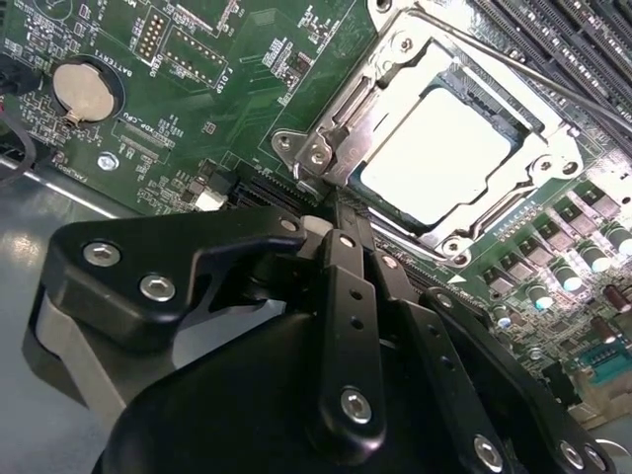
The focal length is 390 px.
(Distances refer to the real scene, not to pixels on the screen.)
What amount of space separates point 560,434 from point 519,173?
9.6cm

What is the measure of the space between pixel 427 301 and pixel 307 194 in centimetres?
6.6

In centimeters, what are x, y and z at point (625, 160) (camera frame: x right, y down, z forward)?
(11.9, -2.8, 14.8)

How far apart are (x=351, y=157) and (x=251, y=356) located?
0.294 ft

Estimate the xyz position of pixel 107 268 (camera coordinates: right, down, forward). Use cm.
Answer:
(-3.8, 0.6, 7.2)

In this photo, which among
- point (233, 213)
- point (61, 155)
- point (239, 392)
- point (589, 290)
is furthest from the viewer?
point (589, 290)

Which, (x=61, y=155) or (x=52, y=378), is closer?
(x=52, y=378)

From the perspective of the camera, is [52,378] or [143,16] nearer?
[52,378]

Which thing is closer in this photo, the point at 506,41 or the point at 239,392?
the point at 239,392

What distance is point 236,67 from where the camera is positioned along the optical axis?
0.435ft

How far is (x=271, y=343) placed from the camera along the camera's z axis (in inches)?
3.11

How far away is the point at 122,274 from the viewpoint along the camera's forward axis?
0.072 metres

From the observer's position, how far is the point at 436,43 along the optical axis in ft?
0.401

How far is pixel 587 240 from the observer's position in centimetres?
17.0

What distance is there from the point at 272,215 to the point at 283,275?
18mm

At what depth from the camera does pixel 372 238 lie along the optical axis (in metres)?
0.143

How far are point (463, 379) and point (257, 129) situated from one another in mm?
107

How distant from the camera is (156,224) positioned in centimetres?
8.9

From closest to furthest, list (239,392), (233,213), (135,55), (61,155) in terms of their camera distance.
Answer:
(239,392) < (233,213) < (135,55) < (61,155)

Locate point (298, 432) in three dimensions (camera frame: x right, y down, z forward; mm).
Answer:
(-3, 32, 64)

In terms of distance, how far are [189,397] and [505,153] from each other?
130mm

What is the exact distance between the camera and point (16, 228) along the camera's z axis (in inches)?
6.39

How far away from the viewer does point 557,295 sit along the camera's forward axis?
7.45 inches
